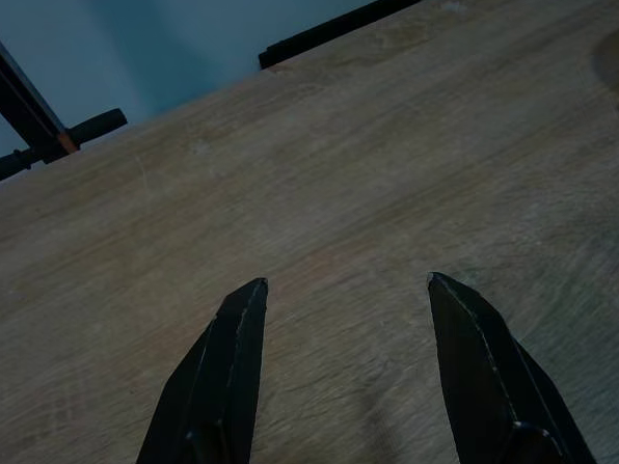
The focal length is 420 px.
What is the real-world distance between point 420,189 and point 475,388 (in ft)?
0.671

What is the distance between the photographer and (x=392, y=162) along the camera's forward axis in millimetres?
291

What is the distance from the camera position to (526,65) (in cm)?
33.8

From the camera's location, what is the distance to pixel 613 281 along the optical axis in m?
0.205

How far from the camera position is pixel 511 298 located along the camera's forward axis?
209 millimetres

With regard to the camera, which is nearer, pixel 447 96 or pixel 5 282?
pixel 5 282

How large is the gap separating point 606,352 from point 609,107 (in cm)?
18.7

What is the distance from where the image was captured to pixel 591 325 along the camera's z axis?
19.3cm

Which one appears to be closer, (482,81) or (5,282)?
(5,282)

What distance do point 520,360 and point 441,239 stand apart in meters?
0.174

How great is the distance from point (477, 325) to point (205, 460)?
0.052m

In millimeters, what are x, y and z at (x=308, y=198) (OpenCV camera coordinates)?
(-1, -22, 282)

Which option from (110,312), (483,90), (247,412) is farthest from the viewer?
(483,90)

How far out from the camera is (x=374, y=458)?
173 millimetres

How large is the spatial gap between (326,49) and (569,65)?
0.696 feet

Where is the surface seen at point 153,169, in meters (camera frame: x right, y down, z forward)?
(-0.124, -0.050, 0.338)

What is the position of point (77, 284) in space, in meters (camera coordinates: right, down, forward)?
(-0.147, 0.033, 0.270)

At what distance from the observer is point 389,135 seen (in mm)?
311

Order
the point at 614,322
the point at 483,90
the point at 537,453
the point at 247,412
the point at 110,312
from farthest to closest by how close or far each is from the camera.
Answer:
the point at 483,90 → the point at 110,312 → the point at 614,322 → the point at 247,412 → the point at 537,453

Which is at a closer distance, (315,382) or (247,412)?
(247,412)

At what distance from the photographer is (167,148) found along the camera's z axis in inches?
13.93

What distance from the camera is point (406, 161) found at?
28.9 cm

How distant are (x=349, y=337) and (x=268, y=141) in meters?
0.181
